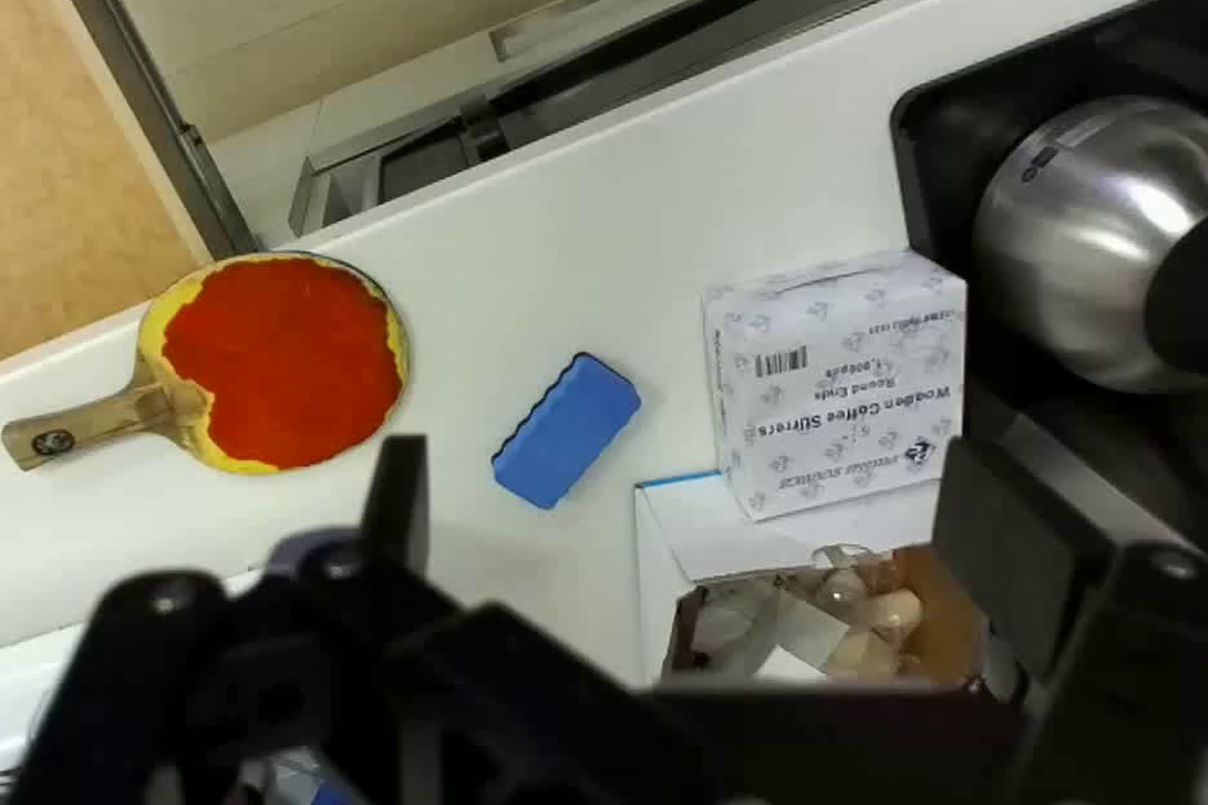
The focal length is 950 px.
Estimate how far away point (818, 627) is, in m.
0.703
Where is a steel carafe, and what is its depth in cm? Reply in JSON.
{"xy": [1103, 242], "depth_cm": 56.2}
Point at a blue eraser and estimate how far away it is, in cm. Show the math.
Location: (567, 429)
Opposite edges: (513, 494), (617, 370)
Apparent span = sqrt((617 - 513)**2 + (494 - 370)**2) = 162 px
Real span ~ 11.6 cm
Distance = focal length * real span / apparent span = 950 * 11.6 / 162 = 68.0 cm
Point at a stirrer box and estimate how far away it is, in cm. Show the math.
Location: (846, 388)
Opposite edges: (715, 409), (962, 356)
Apparent span = sqrt((962 - 715)**2 + (409 - 356)**2) = 253 px
Real span ~ 16.1 cm
Distance = focal length * real span / apparent span = 950 * 16.1 / 253 = 60.5 cm
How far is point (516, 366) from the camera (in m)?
0.653
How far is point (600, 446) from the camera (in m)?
0.669
